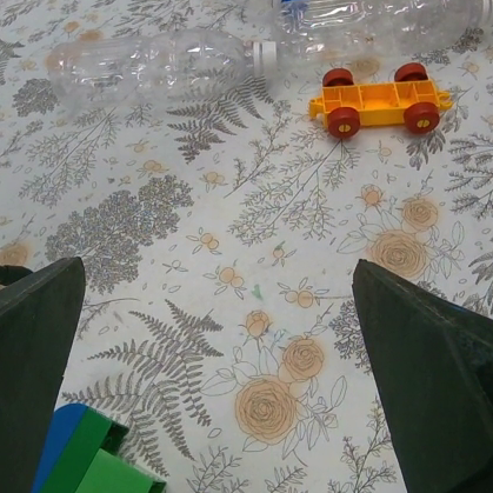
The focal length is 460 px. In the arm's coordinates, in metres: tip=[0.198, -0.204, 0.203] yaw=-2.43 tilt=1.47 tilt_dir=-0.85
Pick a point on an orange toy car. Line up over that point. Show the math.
Orange toy car: pixel (412, 101)
Where the gripper would land: (252, 399)
Offset right in the picture ≈ 0.146 m
Offset up in the picture ≈ 0.233 m
Picture right, in the arm's axes = (cos(yaw), sin(yaw)) = (cos(-2.43), sin(-2.43)) = (-0.757, -0.653)
Picture up, in the arm's axes = (-sin(yaw), cos(yaw)) = (0.653, -0.757)
Move = offset right × picture right + offset up × picture up = 0.146 × (-0.757, -0.653) + 0.233 × (0.653, -0.757) = (0.042, -0.272) m
Target = tip + move = (0.198, -0.204) + (0.042, -0.272) = (0.240, -0.476) m
Length of the move = √(0.042² + (-0.272)²) = 0.275 m
Lined up before moving (within 0.02 m)? 0.275 ≥ 0.02, so no
